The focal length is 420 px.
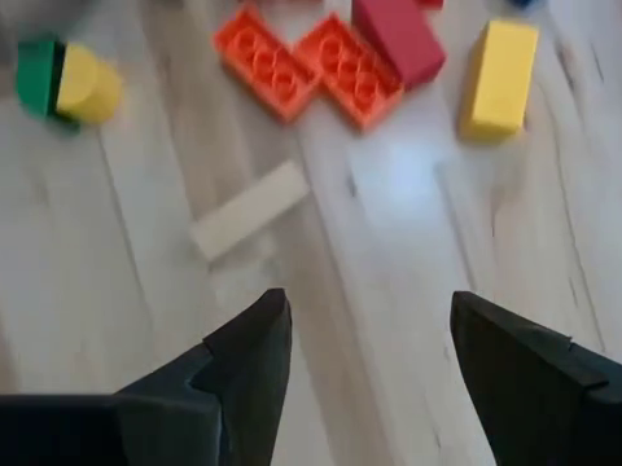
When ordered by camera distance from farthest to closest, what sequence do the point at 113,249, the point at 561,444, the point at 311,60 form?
the point at 113,249 > the point at 311,60 > the point at 561,444

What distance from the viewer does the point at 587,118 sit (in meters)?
0.260

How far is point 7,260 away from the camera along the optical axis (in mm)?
282

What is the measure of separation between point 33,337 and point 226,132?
180mm

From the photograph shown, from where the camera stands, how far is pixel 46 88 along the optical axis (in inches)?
9.83

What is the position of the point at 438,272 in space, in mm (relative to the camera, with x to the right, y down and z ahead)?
(81, 25, 263)

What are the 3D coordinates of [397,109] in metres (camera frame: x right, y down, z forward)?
(0.056, -0.079, 0.269)

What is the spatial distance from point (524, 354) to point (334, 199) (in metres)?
0.204

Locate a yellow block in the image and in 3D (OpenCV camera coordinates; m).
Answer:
[500, 78], at (0.109, -0.089, 0.235)

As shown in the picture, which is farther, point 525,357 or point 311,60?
point 311,60

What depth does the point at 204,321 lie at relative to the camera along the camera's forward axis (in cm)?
27.2

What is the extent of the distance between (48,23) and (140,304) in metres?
0.194

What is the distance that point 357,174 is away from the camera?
269 millimetres

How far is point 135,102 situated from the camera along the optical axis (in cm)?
28.0

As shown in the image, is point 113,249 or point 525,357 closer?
point 525,357

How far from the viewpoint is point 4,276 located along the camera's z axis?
28.1 cm

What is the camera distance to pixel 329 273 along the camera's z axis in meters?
0.268

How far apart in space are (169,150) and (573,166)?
0.260 metres

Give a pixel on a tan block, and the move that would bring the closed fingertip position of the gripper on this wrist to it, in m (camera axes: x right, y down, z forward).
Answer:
[248, 210], offset (-0.055, -0.033, 0.149)
